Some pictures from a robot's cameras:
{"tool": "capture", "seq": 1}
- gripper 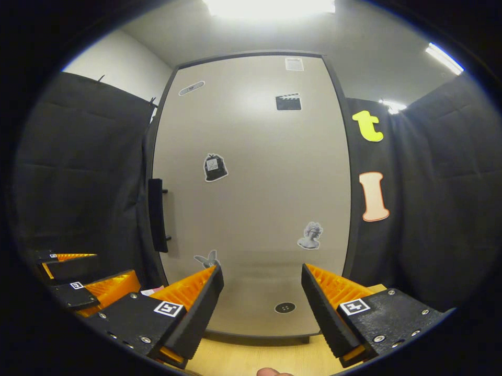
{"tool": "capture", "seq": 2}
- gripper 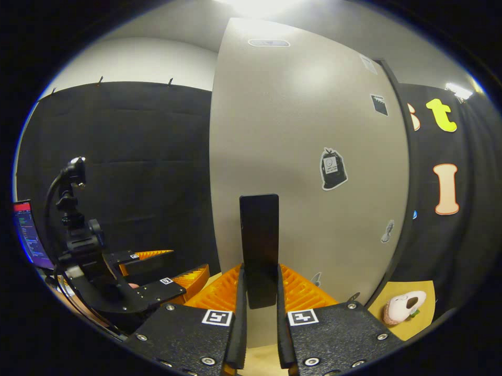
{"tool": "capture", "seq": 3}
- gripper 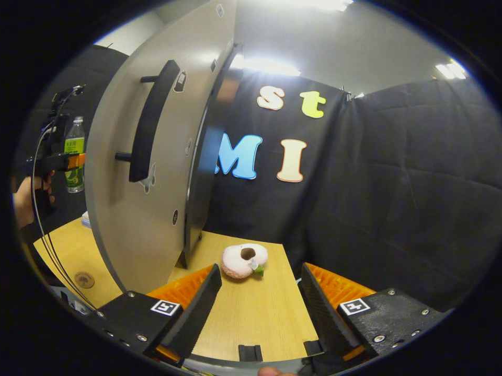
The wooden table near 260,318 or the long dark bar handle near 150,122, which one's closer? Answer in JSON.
{"value": "long dark bar handle"}
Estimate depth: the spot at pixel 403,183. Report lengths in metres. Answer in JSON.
{"value_m": 0.452}
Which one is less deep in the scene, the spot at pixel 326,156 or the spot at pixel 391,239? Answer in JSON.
{"value": "spot at pixel 391,239"}
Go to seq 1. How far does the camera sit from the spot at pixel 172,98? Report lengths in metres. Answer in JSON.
{"value_m": 0.304}
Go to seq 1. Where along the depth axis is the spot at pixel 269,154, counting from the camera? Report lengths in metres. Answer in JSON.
{"value_m": 0.264}
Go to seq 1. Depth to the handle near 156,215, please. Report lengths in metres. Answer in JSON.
{"value_m": 0.261}
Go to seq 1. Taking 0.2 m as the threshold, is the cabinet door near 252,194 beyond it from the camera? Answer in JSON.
{"value": true}
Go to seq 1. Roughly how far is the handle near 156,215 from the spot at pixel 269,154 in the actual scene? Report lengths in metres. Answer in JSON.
{"value_m": 0.228}
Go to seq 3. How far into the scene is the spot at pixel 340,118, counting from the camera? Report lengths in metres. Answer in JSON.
{"value_m": 0.911}
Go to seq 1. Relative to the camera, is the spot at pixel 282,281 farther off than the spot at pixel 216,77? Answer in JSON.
{"value": false}
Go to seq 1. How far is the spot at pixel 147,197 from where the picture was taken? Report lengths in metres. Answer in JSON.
{"value_m": 0.263}
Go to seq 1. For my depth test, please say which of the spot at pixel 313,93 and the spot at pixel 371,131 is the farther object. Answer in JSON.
{"value": "spot at pixel 371,131"}
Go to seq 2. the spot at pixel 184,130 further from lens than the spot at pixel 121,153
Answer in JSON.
{"value": true}
